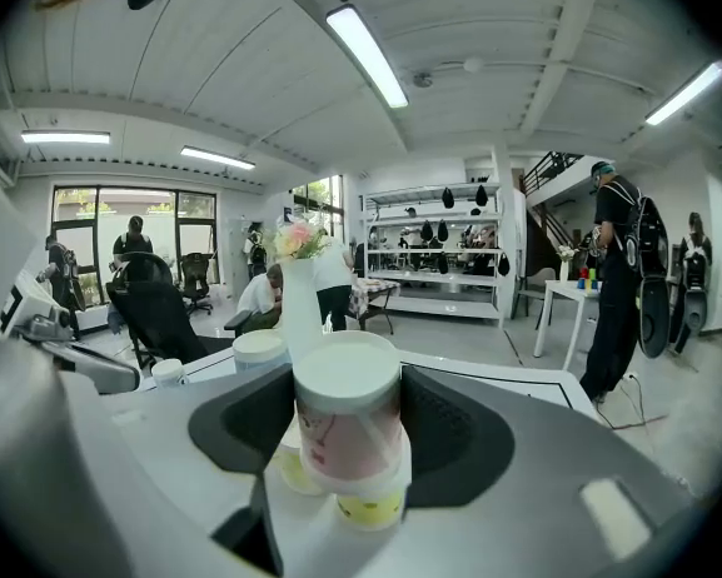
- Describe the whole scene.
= A gripper is at a white table with several cups and a white vase of flowers, inside a bright room with white walls and ceiling. Several people are standing or sitting around the room, some wearing equipment on their backs. There are also black office chairs, large windows, a white shelving unit and a staircase in the background.
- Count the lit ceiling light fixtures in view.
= There are four lit ceiling light fixtures.
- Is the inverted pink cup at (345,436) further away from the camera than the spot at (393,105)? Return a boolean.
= false
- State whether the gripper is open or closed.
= Partly open, around a cup
